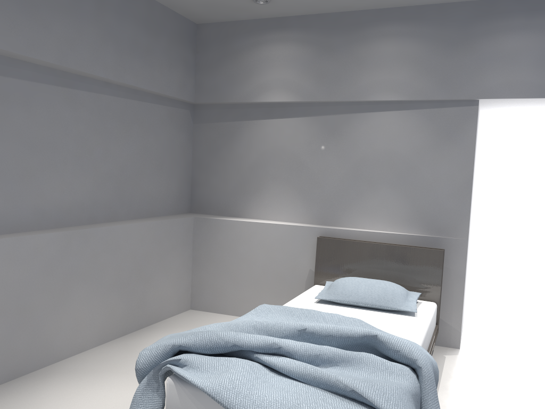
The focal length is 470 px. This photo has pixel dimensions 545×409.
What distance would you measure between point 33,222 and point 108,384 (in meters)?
1.17

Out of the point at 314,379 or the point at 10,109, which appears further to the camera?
the point at 10,109

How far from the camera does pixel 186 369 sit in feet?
6.96

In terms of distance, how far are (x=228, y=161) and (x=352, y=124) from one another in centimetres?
128

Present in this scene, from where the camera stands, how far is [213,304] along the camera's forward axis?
448 centimetres

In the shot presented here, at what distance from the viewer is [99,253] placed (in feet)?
11.5

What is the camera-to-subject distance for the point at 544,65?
3.48 m

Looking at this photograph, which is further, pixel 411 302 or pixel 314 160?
pixel 314 160

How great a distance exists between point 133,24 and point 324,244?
2.35 meters

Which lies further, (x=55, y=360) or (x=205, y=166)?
(x=205, y=166)

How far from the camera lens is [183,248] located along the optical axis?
4.40m

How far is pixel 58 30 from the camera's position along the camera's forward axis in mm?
3063

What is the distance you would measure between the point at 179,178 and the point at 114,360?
1899 mm

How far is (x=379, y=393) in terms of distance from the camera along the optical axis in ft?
6.21

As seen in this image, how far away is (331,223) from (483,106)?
162cm

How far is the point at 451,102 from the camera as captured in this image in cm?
377

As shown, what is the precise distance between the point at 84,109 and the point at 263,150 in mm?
1643

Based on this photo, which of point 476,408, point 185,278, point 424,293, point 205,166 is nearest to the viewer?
point 476,408

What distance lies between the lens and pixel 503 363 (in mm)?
3566

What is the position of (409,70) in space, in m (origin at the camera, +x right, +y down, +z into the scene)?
(1.11, -1.09, 3.84)

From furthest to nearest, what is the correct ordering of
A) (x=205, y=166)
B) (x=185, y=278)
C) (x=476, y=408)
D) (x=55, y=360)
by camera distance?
(x=205, y=166)
(x=185, y=278)
(x=55, y=360)
(x=476, y=408)

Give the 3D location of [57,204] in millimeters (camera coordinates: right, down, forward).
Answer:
(-1511, -2, 3320)

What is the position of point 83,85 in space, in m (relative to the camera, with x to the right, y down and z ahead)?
(-1.38, -0.87, 3.46)
